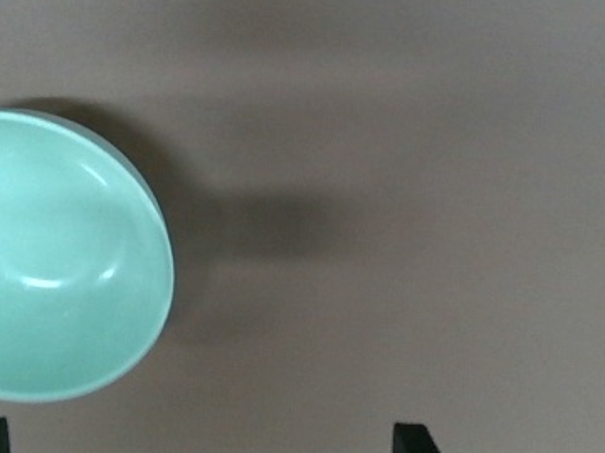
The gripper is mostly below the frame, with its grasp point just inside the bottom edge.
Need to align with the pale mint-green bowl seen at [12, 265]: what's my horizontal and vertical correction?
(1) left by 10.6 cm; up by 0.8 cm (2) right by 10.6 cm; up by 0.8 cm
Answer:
1
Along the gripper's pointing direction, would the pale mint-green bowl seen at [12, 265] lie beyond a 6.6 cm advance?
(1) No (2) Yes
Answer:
2
